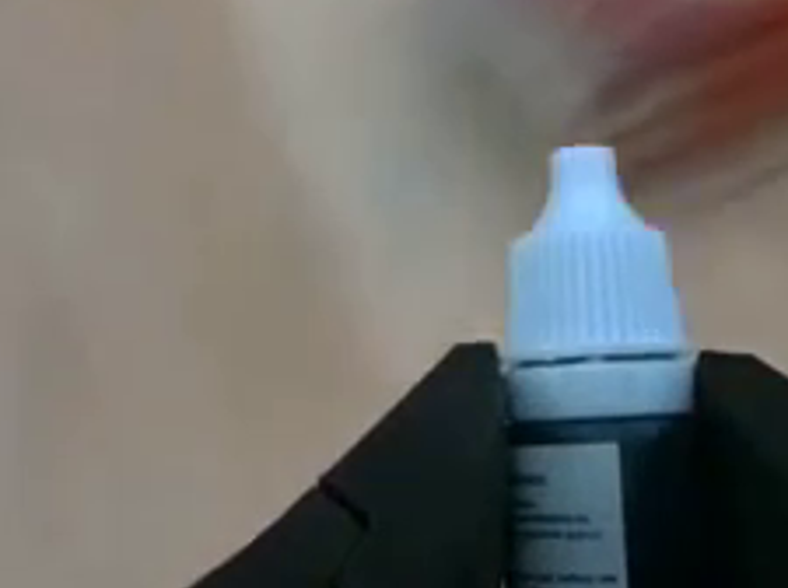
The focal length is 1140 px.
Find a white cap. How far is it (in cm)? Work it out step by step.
Location: (590, 260)
Edges: (508, 259), (668, 246)
Span in the image = √((668 − 508)² + (259 − 246)²) = 161 px
Actual span ≈ 1.5 cm
Distance from the camera = focal length × actual span ÷ span in the image = 1140 × 1.5 ÷ 161 = 10.6 cm
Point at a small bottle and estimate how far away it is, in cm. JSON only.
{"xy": [604, 484], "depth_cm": 9.2}
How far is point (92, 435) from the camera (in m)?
0.304
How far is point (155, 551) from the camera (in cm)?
28.1
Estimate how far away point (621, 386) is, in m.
0.094
